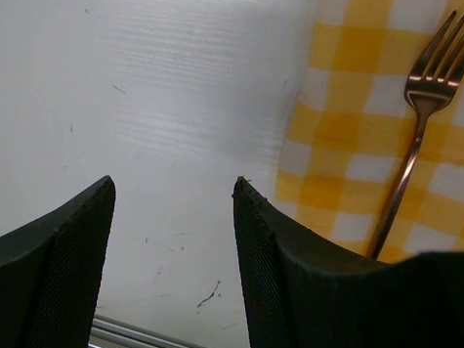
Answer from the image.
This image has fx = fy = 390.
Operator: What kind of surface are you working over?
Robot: I'm over a pale, slightly marked flat surface, partly covered by a checked cloth.
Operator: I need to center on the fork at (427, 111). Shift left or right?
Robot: Right
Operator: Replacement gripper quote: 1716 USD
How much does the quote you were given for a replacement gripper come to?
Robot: 1716 USD
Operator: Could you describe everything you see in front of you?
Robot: A dark fork lies on a yellow and white checked cloth at the right side of the view. The rest of the pale surface is mostly bare, with a few small marks and scratches. My two black gripper fingers reach in from the bottom of the picture.
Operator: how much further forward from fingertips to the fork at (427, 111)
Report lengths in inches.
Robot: About 3.0 inches
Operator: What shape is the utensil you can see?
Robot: It is long and thin, with a slim handle that widens into a head with several prongs.
